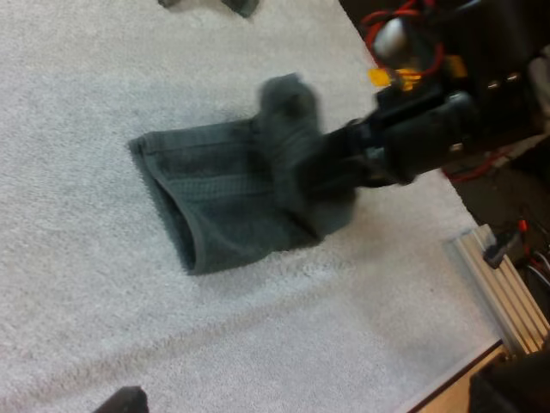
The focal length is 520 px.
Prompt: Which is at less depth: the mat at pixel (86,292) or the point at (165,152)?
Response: Going with the mat at pixel (86,292).

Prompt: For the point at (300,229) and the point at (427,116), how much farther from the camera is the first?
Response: Close to 0.103 m.

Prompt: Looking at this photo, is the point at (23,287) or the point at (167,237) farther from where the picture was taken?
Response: The point at (167,237) lies farther out.

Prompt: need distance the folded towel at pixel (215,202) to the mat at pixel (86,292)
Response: Best guess: 0.125 m.

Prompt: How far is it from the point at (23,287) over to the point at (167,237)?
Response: It's about 0.104 m.

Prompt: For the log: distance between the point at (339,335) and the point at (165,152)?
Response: Approximately 0.209 m.

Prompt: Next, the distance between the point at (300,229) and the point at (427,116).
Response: Best guess: 0.154 m.

